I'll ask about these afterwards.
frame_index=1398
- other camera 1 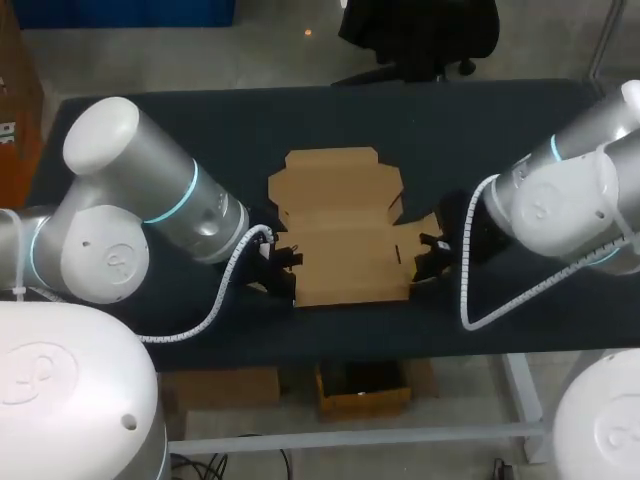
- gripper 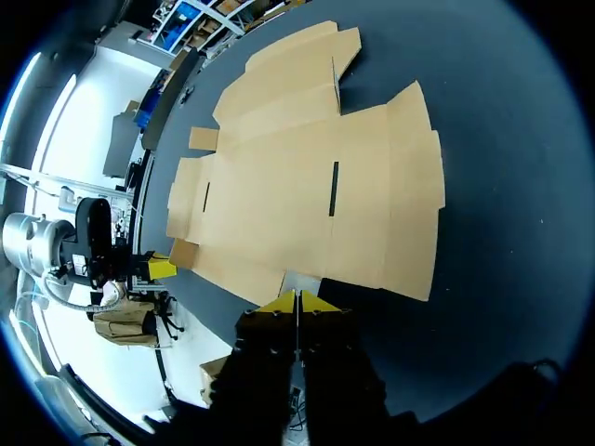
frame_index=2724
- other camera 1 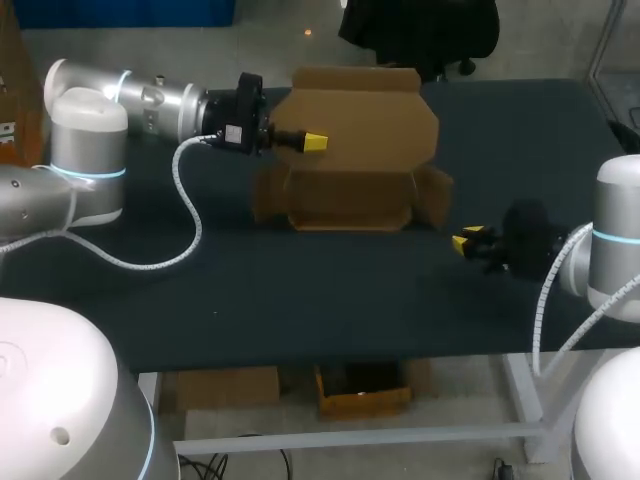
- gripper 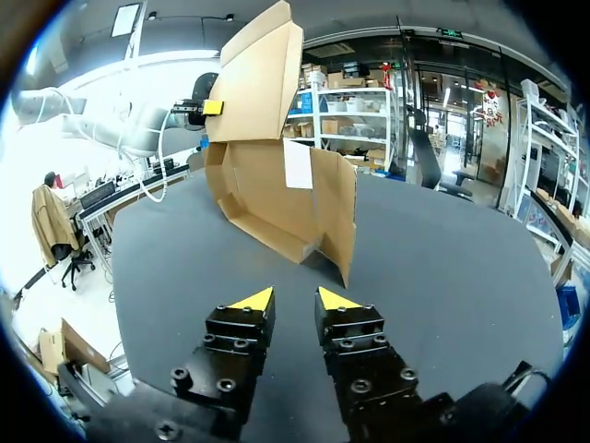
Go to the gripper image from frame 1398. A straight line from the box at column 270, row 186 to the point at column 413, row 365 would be 0.199 m long.
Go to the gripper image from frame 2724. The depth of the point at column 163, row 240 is 0.308 m.
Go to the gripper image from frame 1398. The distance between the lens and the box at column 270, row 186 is 0.189 m.
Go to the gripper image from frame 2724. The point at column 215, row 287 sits 0.210 m from the camera.
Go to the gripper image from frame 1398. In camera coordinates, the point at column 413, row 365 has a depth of 0.093 m.
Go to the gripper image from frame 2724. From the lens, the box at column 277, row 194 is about 0.274 m away.
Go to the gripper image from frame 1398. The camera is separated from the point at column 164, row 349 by 2.188 m.
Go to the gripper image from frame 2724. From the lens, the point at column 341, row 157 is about 0.159 m away.
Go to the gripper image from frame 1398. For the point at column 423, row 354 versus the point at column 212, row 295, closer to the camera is the point at column 423, row 354.
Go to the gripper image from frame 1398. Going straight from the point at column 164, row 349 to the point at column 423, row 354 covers 3.785 m.
